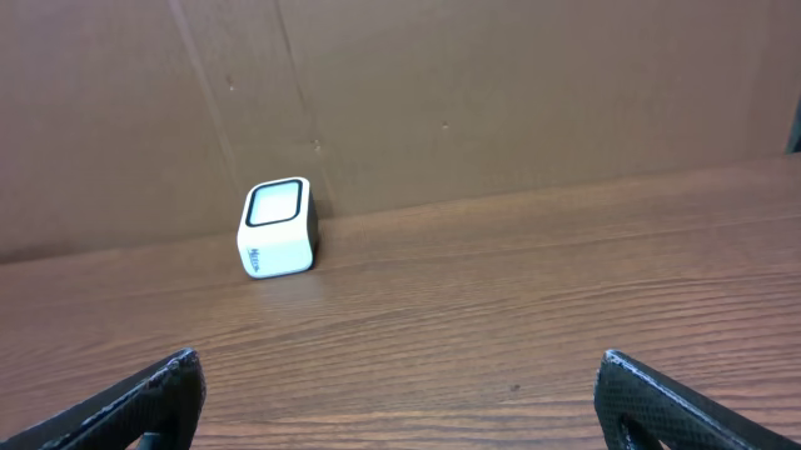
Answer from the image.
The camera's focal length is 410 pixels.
the small white box @ (277, 236) left-right relation to gripper: Left.
tool tip to the small white box @ (277, 236) along axis: 36.8 centimeters.
